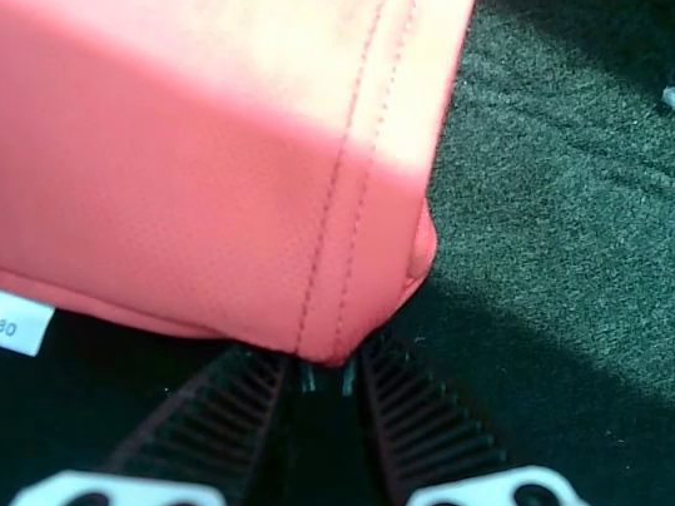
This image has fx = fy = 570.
> How far from point (150, 94) is point (334, 351) in m?
~0.063 m
> Is point (490, 59) nearer to the point the photo was taken from than point (97, 223)?
nope
> What's the depth to point (221, 401) in m?
~0.101 m
> depth of point (150, 94)
Report lengths in m.
~0.110 m
> Estimate the real-world distance between point (266, 358) and point (221, 401). Report lengths in m.
~0.017 m
> what is distance of point (334, 351) to the camera
Report lengths in m.
~0.119 m
> What is the distance between the camera and point (88, 183) in m?
~0.115 m
